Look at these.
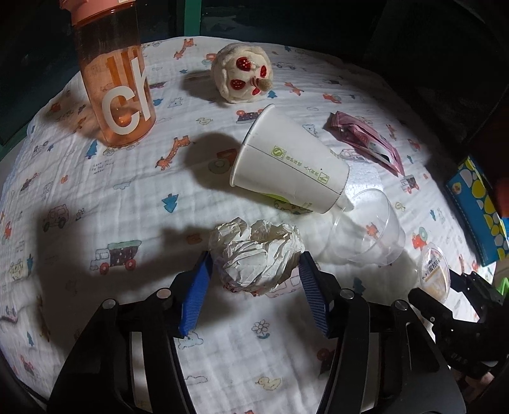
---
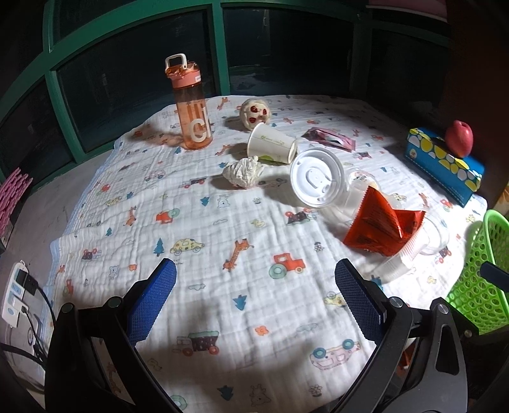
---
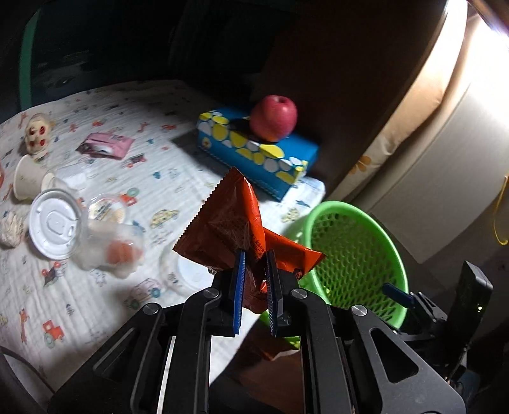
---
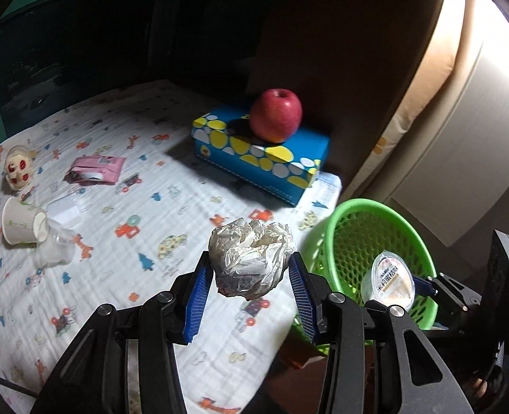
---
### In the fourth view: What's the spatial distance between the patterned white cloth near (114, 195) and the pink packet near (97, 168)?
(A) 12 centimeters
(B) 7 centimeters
(B) 7 centimeters

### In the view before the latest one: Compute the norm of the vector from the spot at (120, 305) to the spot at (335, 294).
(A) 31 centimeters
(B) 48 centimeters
(B) 48 centimeters

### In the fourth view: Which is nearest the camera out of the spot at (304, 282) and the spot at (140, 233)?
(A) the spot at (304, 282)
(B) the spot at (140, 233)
(A) the spot at (304, 282)

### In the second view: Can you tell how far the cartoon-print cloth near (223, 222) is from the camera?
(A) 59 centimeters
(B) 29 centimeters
(B) 29 centimeters

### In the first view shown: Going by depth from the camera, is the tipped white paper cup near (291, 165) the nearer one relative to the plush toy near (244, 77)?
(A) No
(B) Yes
(B) Yes

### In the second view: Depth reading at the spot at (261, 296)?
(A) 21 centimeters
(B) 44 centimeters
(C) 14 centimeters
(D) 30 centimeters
(A) 21 centimeters

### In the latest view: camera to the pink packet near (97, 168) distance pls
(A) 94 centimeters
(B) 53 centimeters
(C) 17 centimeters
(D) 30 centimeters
(D) 30 centimeters

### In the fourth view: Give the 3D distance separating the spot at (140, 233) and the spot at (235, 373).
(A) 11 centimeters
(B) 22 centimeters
(B) 22 centimeters

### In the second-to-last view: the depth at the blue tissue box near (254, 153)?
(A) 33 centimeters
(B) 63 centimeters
(A) 33 centimeters

